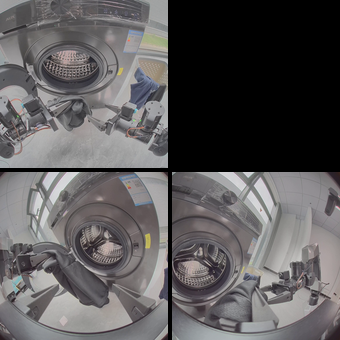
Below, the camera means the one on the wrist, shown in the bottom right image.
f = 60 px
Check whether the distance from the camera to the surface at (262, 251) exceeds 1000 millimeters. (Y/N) Y
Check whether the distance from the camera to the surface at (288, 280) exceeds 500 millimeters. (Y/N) N
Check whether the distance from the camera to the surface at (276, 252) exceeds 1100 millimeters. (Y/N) Y
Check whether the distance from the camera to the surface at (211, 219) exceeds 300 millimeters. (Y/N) N
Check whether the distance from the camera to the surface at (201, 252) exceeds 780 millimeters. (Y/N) N
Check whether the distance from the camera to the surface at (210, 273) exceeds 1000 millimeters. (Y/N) N
